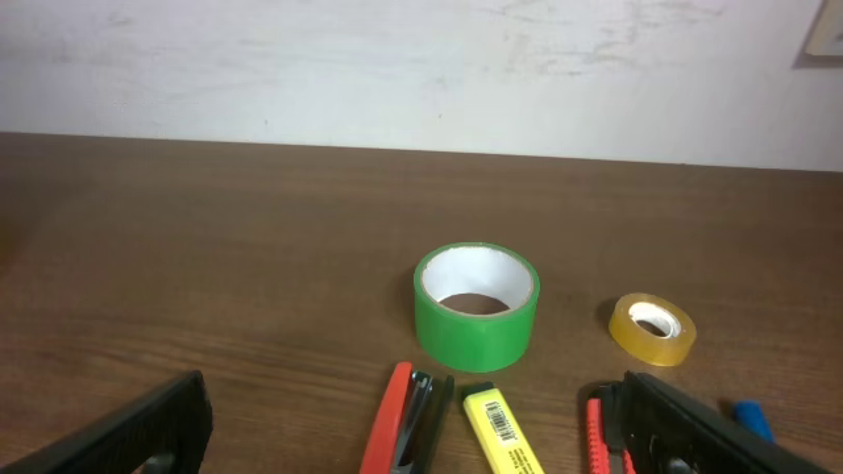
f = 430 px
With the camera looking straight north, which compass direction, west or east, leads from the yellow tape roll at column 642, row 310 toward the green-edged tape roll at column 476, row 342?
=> west
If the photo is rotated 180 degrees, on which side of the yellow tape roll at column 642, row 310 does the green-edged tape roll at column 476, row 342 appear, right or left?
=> right
